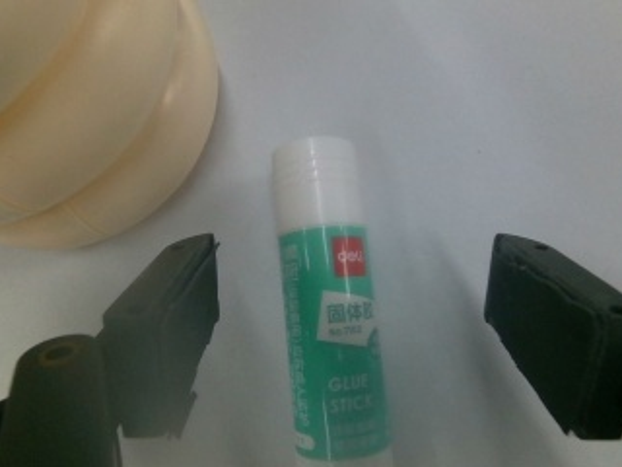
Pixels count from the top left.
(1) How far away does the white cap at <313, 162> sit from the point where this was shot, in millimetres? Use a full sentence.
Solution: The white cap at <313, 162> has a depth from the camera of 113 millimetres.
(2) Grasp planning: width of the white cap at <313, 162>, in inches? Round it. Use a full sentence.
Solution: The true width of the white cap at <313, 162> is 1 inch.
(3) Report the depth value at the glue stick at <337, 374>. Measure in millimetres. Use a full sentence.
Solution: The glue stick at <337, 374> lies at roughly 103 millimetres from the camera.
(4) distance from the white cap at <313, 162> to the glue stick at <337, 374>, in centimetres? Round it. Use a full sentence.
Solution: The real-world distance between the white cap at <313, 162> and the glue stick at <337, 374> is approximately 5 centimetres.
